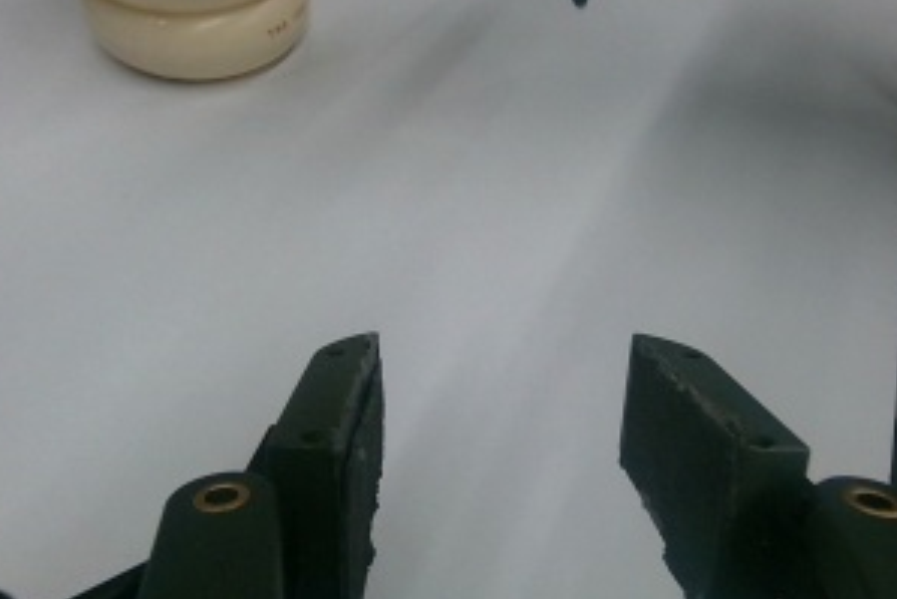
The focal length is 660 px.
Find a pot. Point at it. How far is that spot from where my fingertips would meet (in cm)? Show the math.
Where the fingertips would meet: pixel (504, 389), depth: about 11.4 cm
Pot: pixel (194, 22), depth: about 27.7 cm
Forward = object depth - fingertip depth = 27.7 - 11.4 = 16.3 cm
Right of the fingertips: about -11.8 cm
Down from the fingertips: about -14.6 cm
Straight-line distance = sqrt(forward^2 + right^2 + down^2) = sqrt(16.3^2 + (-11.8)^2 + (-14.6)^2) = 24.9 cm
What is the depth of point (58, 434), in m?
0.206
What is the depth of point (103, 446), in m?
0.205
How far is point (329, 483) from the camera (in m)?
0.074
